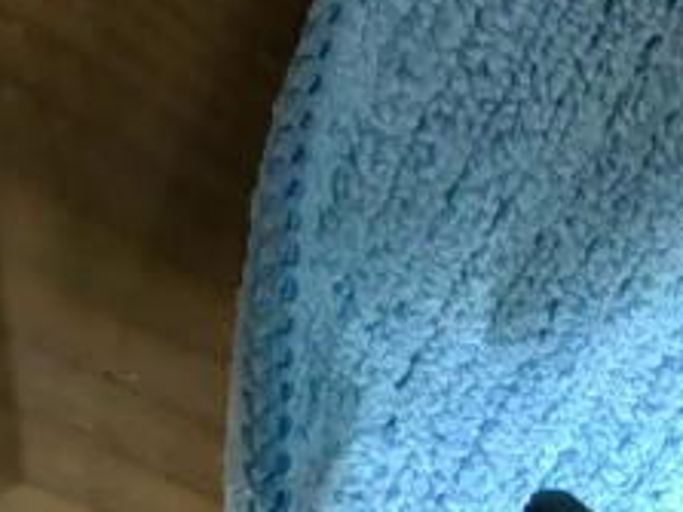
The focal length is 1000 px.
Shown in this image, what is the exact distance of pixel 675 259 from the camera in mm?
121

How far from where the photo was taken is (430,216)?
0.332 ft

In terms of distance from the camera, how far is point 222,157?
0.094m

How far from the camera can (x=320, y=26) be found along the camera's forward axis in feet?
0.286

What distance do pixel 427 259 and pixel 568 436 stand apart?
3.8 cm

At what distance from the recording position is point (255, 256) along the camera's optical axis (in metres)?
0.094

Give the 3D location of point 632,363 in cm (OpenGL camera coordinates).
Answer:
(3.5, -1.3, -12.7)

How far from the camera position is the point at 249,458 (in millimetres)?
92

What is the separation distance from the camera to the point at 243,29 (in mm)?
88

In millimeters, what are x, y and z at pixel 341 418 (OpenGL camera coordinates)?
(0, -17, -108)

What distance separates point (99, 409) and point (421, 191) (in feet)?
0.130

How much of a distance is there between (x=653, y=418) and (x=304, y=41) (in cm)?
7.4

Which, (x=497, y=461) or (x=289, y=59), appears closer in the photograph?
(x=289, y=59)

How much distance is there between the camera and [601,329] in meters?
0.121

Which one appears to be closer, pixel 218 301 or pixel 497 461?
pixel 218 301

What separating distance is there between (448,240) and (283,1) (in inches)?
1.21

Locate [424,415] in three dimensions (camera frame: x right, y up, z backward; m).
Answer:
(0.009, -0.018, -0.115)

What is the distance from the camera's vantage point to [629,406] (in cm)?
13.0

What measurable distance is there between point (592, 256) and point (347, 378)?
0.103ft

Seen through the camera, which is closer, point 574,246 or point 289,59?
point 289,59
